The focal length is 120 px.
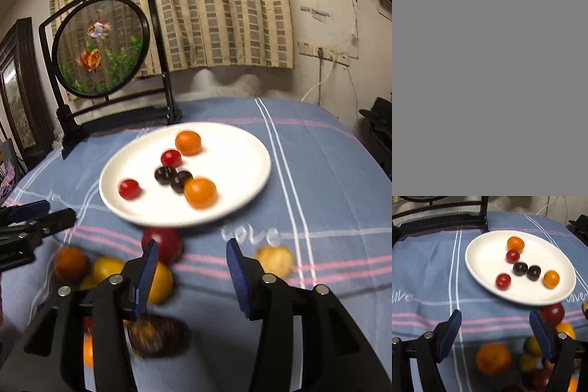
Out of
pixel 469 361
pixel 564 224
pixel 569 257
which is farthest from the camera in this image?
pixel 564 224

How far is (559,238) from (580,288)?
23.3 cm

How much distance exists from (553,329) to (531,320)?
3.2cm

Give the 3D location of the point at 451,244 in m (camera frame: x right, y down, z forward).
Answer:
(-0.109, -0.137, 0.312)

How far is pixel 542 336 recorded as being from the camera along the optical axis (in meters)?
0.084

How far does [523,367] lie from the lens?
13.6 cm

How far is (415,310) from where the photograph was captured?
0.573 ft

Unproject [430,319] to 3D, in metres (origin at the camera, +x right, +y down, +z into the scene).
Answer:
(-0.097, 0.044, 0.181)

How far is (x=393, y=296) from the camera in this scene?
0.191m

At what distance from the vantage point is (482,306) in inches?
8.08

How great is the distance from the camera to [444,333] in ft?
0.274

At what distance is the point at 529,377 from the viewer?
0.125 m

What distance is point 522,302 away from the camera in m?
0.174

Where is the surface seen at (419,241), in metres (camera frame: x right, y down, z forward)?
(-0.224, -0.155, 0.311)

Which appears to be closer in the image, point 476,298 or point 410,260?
point 476,298

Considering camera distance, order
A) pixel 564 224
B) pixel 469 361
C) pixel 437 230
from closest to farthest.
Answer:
pixel 469 361 → pixel 437 230 → pixel 564 224

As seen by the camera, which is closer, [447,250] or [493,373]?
[493,373]

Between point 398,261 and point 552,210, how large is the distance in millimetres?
1262

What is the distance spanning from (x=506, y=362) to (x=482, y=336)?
58 millimetres

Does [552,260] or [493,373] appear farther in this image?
[552,260]

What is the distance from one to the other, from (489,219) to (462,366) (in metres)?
0.489

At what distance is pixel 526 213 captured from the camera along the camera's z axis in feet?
2.921

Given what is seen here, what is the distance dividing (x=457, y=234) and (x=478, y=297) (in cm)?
25.0
